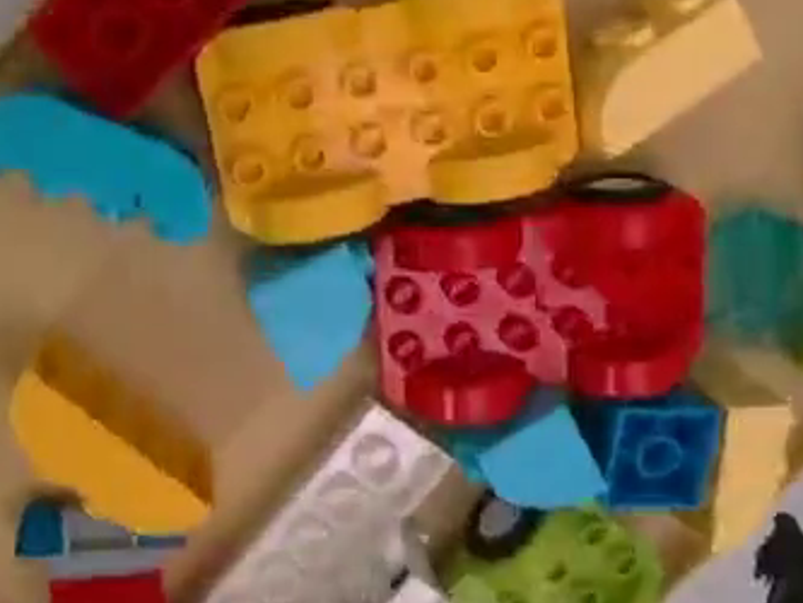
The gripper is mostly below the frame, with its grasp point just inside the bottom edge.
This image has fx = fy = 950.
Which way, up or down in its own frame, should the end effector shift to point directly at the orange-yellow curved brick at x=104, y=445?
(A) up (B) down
(B) down
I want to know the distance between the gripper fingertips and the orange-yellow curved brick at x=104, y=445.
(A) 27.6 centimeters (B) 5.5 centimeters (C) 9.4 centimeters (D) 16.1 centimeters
(D) 16.1 centimeters
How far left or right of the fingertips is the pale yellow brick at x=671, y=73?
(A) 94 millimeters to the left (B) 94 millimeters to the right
(B) 94 millimeters to the right
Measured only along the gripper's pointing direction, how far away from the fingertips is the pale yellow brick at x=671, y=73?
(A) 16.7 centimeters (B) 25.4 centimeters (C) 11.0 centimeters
(A) 16.7 centimeters
